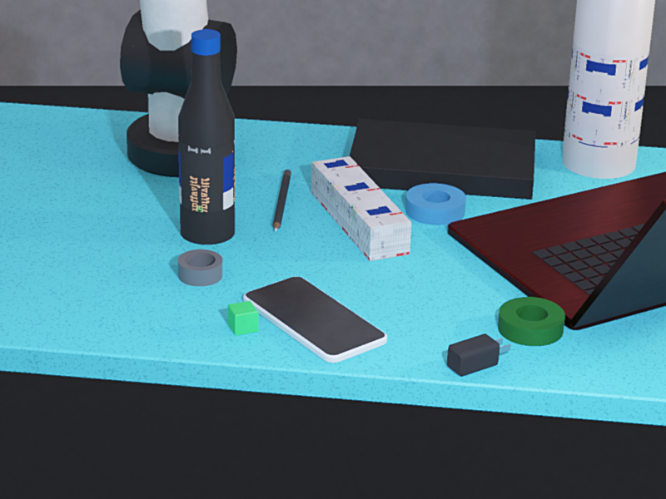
Prompt: What's the camera depth reading for the box seen at column 446, row 157?
Response: Approx. 6.7 ft

Prompt: For a two-finger grasp, how wide is the bottle seen at column 206, row 149?
Response: Approx. 0.2 ft

Prompt: how long the bottle seen at column 206, row 149 in real life
Response: Approx. 0.8 ft

Prompt: Tell me how far into the scene the roll of tape seen at column 200, row 268 sits, measured from the camera.
Response: Approx. 6.0 ft

